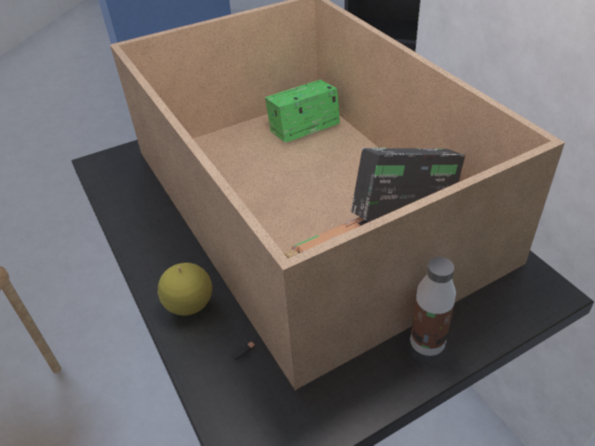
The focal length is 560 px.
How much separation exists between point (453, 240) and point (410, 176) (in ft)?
0.44

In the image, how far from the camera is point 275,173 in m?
1.02

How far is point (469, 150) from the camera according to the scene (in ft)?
2.75

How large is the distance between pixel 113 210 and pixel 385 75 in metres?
0.52

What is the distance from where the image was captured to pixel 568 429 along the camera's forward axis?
137.9 cm

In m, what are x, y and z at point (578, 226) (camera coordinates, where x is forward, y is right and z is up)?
(1.112, 0.568, -0.006)

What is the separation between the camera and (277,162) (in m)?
1.05

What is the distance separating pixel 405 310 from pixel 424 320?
1.81 inches

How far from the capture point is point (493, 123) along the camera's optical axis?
2.527 feet

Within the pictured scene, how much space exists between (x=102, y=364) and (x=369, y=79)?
1.36 metres

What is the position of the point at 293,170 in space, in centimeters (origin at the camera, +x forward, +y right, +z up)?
(102.9, -0.7, 9.6)

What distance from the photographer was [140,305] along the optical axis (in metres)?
0.82

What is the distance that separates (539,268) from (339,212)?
324 millimetres

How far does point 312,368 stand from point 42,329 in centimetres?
158.9

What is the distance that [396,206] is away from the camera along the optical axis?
0.79m

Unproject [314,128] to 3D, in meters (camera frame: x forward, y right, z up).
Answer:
(1.098, 0.034, 0.184)

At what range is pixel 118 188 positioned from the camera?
1.02 metres

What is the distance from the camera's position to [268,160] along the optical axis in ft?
3.46
